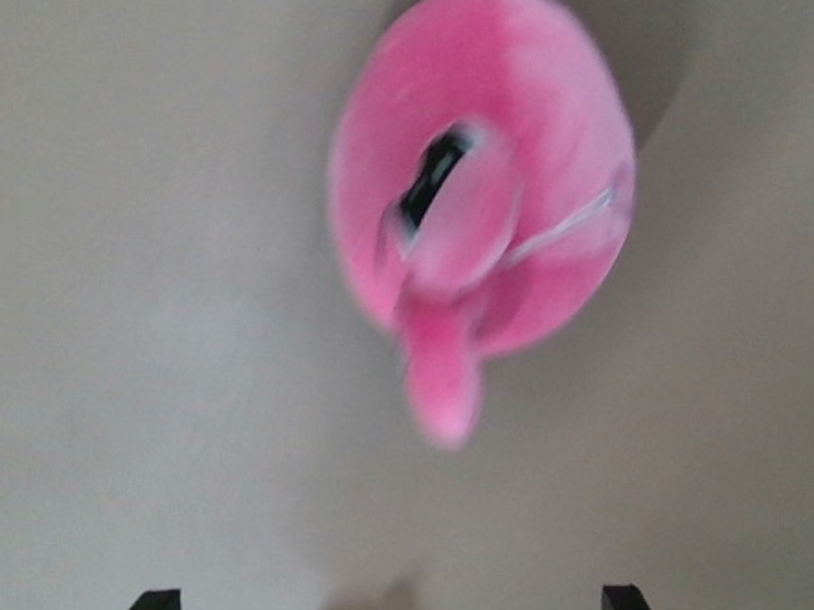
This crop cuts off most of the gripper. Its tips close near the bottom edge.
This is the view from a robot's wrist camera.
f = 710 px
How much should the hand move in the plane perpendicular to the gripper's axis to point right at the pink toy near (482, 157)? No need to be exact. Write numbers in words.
three centimetres right / eleven centimetres up
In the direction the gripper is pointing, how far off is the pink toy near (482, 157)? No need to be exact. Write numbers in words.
ten centimetres
